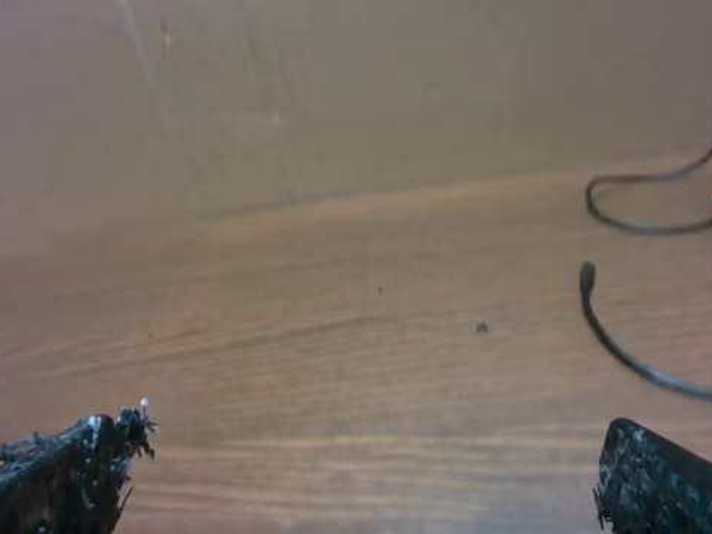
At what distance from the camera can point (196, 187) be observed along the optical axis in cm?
64.7

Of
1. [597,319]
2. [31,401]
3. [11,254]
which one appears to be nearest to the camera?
[597,319]

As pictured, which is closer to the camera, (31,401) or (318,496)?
(318,496)

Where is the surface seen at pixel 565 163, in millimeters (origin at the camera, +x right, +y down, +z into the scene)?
(254, -124, 571)

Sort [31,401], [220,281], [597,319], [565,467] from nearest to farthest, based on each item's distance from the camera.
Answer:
[565,467], [597,319], [31,401], [220,281]

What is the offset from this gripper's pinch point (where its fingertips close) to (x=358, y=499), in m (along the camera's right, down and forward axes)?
(-0.001, 0.093, 0.168)

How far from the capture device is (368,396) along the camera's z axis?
325 millimetres

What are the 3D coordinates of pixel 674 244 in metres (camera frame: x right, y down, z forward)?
(0.270, -0.020, 0.398)

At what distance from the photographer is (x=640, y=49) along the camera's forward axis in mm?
497

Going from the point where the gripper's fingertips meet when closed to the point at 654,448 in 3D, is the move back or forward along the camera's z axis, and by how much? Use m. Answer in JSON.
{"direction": "back", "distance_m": 0.017}

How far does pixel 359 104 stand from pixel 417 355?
33.7cm

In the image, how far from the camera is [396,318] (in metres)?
0.39

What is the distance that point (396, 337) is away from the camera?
0.37 m

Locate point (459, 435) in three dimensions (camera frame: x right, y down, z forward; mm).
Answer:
(61, 100, 284)

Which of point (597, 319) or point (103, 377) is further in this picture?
point (103, 377)

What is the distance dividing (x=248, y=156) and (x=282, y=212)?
84mm

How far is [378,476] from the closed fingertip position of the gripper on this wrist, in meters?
0.20

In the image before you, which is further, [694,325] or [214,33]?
[214,33]

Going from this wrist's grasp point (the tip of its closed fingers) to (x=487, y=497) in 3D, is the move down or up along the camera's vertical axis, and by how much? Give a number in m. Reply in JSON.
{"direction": "down", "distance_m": 0.086}

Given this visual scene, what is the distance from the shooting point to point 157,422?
34.4 centimetres

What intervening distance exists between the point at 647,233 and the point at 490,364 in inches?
8.49

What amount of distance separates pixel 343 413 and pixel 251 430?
0.06 metres

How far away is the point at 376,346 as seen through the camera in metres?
0.37

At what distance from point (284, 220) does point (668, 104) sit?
46.1 centimetres

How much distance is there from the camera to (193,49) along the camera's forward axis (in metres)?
0.56

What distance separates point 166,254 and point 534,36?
48.4 cm

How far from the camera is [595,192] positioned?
50.5 centimetres
